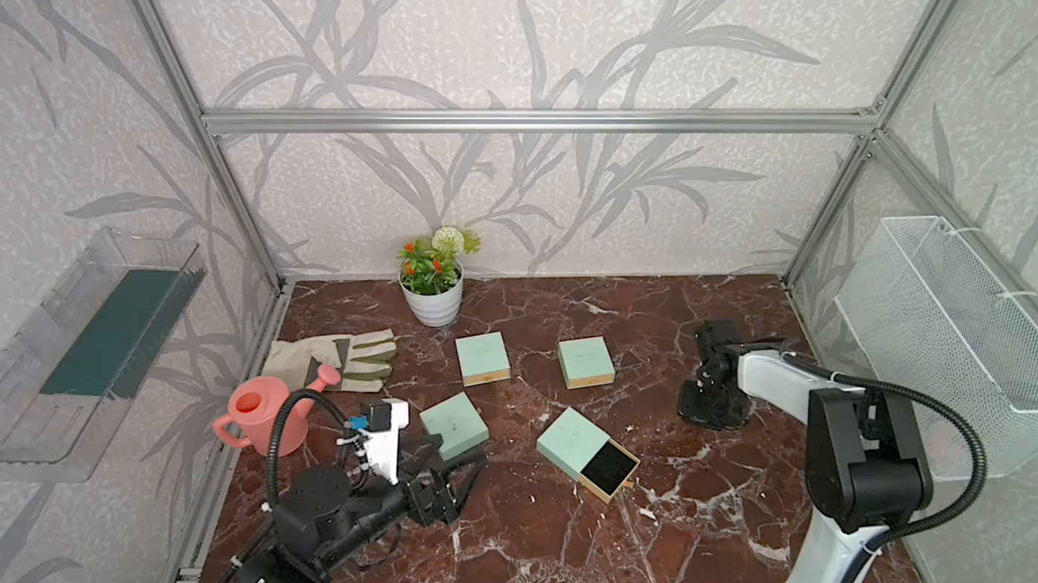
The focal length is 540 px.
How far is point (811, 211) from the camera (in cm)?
114.5
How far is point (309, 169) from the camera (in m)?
1.057
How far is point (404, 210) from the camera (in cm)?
113.8
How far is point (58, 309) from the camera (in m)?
0.684
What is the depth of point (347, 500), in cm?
51.9
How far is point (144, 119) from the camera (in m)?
0.848
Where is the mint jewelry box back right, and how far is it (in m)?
(586, 362), 1.055 m
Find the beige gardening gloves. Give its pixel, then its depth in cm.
(363, 360), 107.6 cm
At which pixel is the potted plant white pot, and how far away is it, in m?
(443, 308), 1.095 m
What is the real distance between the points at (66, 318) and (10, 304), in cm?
7.8
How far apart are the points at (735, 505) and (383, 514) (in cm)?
60.4
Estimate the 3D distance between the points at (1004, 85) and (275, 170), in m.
1.181
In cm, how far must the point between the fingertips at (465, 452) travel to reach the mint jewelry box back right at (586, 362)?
43.1
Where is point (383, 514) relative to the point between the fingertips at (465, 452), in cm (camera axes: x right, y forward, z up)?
-8.2, -9.0, -4.7
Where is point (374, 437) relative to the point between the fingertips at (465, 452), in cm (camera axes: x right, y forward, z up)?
-9.3, -8.6, 3.7
